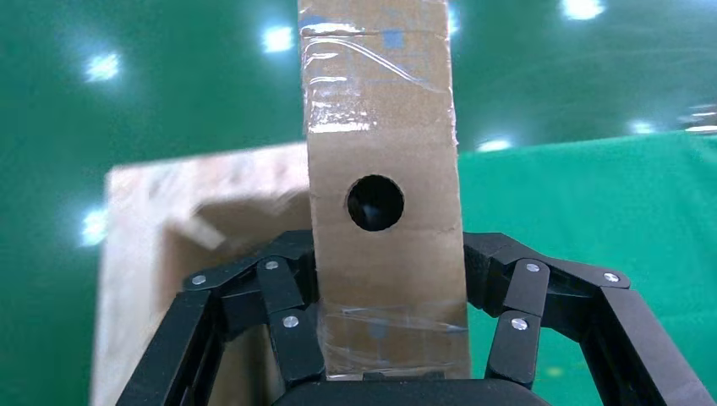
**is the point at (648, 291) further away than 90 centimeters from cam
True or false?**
false

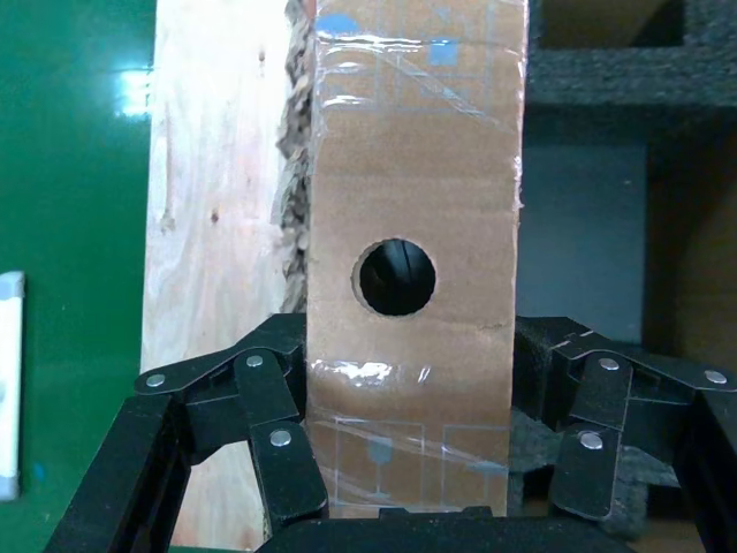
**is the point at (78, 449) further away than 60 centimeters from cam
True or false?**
false

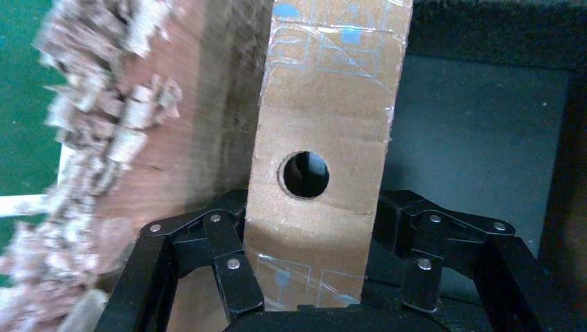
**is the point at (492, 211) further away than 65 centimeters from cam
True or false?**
false

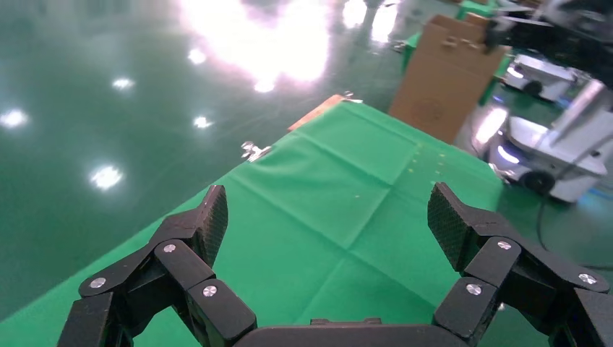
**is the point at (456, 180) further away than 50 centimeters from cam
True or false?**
true

